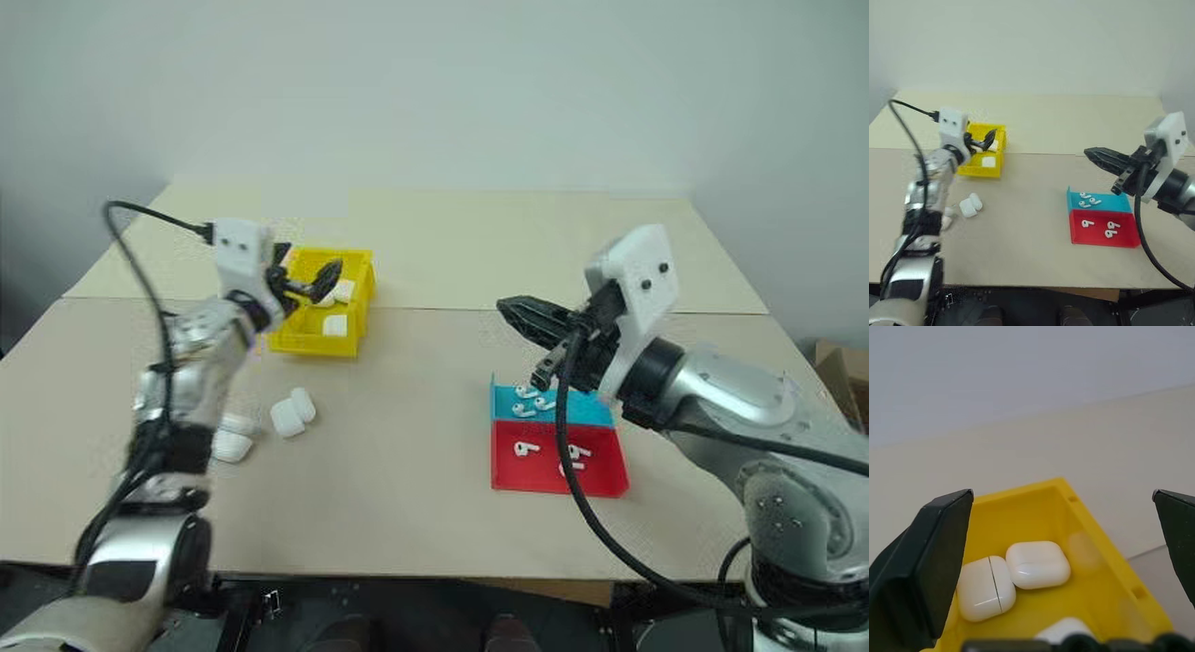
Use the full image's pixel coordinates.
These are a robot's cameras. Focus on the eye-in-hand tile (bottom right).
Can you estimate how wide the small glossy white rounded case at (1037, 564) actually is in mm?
around 46 mm

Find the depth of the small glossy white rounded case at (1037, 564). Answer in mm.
around 211 mm

